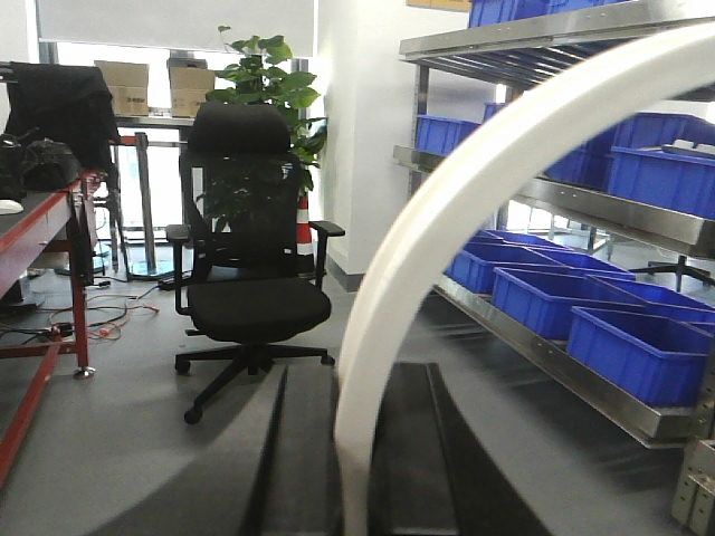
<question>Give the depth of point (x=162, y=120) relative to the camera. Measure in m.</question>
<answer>3.13m</answer>
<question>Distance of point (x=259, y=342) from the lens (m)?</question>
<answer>1.86m</answer>
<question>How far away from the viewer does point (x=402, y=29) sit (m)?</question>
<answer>2.84m</answer>
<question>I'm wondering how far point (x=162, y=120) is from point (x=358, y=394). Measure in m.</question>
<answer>3.29m</answer>
